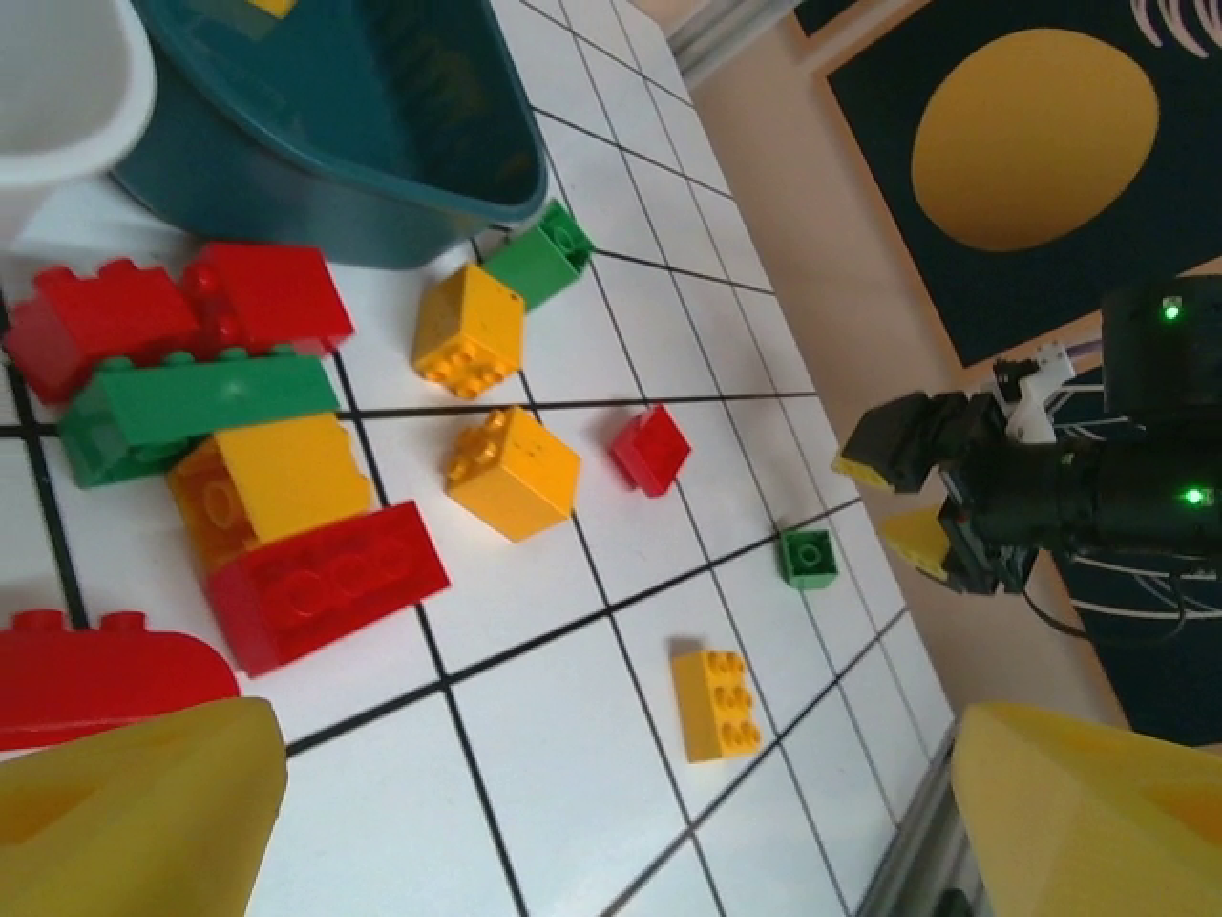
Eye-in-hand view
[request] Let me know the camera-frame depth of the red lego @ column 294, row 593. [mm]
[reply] About 205 millimeters
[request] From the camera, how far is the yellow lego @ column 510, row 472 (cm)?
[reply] About 27.8 centimeters
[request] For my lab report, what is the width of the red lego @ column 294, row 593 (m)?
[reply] About 0.031 meters
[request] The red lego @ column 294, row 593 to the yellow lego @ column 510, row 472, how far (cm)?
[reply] About 9.4 centimeters
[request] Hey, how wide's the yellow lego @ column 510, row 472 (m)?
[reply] About 0.052 meters
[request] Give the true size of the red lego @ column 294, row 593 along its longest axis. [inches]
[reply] About 2.6 inches
